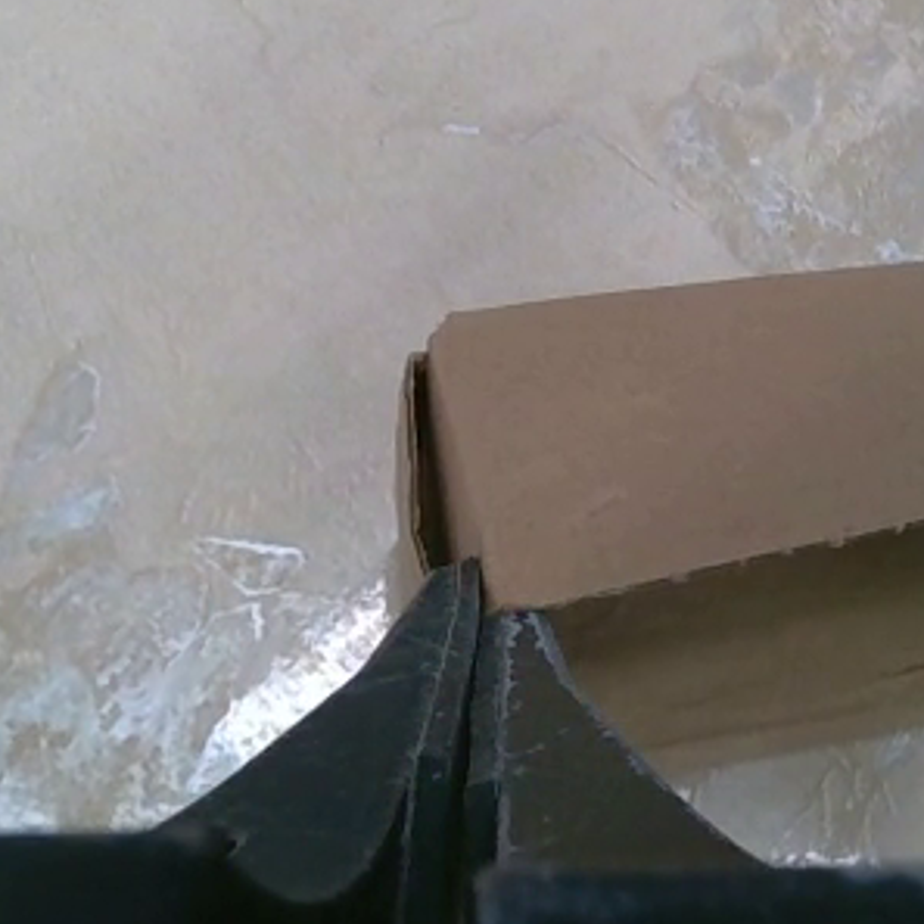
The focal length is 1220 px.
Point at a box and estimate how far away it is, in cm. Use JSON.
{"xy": [804, 508], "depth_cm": 14.1}
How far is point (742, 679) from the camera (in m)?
0.17
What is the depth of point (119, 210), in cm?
28.2
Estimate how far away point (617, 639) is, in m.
0.16
